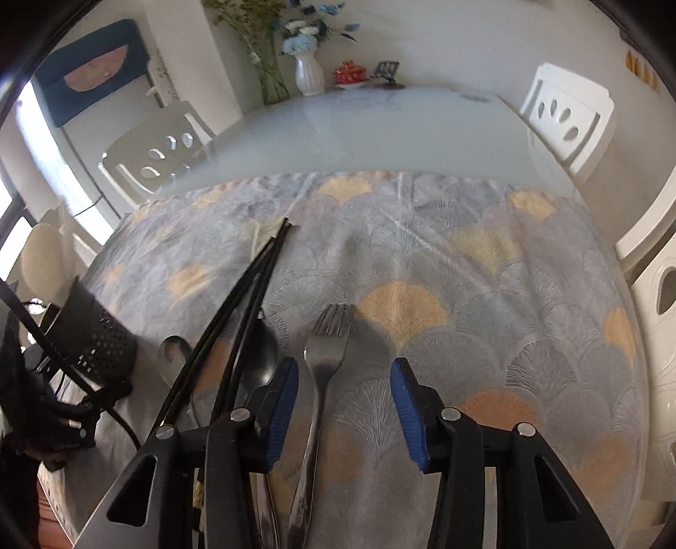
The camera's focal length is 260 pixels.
For this image, determine the depth of the spot at pixel (166, 309). In centimeters, please.
21.0 cm

For this image, determine the depth of the fork at (325, 351). In centimeters, please.
14.7 cm

For this image, determine the depth of the spot at pixel (161, 245). In centimeters, please.
27.6 cm

For this image, determine the depth of the spot at pixel (126, 297). In centimeters, please.
23.8 cm

For this image, determine the depth of the spot at pixel (140, 304). In centimeters, please.
22.4 cm

For this image, determine the depth of the spot at pixel (329, 148). In centimeters, please.
33.5 cm

